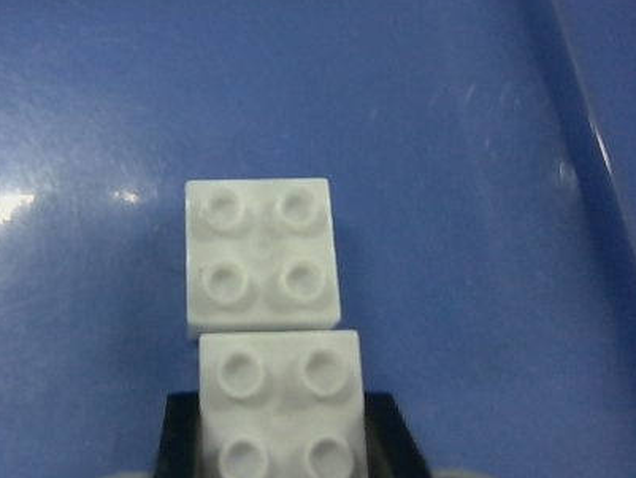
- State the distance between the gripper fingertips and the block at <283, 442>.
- The fingertips are 0.018 m from the block at <283, 442>.
